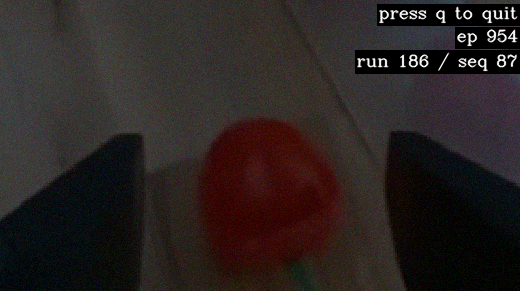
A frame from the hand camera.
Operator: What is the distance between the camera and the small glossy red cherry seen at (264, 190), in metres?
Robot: 0.117 meters
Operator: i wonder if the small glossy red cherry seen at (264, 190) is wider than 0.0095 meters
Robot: Yes
